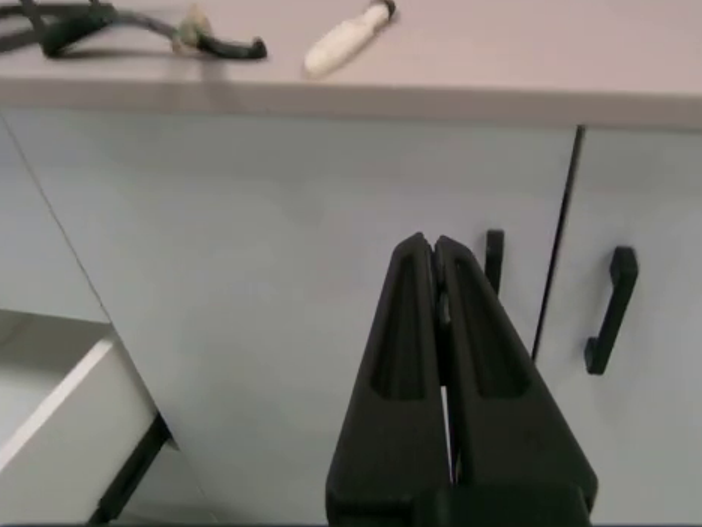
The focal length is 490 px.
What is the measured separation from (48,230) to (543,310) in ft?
1.297

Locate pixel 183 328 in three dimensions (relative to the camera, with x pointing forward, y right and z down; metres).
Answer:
(0.455, -0.148, 0.058)

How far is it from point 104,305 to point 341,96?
32.1 cm

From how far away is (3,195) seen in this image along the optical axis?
412 millimetres

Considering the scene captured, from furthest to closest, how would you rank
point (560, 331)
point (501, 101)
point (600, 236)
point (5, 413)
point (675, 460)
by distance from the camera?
point (5, 413), point (675, 460), point (560, 331), point (600, 236), point (501, 101)

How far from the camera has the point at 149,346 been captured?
48.9cm

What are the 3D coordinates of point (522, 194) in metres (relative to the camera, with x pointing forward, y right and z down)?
(0.286, 0.103, -0.041)

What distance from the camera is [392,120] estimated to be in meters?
0.277

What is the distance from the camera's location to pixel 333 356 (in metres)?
0.426

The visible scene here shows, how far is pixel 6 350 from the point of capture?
716 millimetres

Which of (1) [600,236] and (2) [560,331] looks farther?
(2) [560,331]

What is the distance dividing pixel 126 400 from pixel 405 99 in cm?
44.5

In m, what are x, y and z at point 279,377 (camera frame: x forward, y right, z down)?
(0.466, -0.065, 0.106)

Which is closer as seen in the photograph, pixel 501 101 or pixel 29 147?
pixel 501 101

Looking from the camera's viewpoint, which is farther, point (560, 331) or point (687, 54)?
point (560, 331)

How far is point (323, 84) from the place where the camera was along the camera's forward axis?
266mm

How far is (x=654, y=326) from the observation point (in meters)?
0.319

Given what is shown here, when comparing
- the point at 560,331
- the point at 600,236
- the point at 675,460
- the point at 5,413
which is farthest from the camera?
the point at 5,413

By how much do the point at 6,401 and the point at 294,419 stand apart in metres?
0.396

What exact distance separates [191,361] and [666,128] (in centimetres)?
43.1

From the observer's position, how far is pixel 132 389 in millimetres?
544

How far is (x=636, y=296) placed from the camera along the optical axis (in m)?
0.308

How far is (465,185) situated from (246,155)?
14.0cm
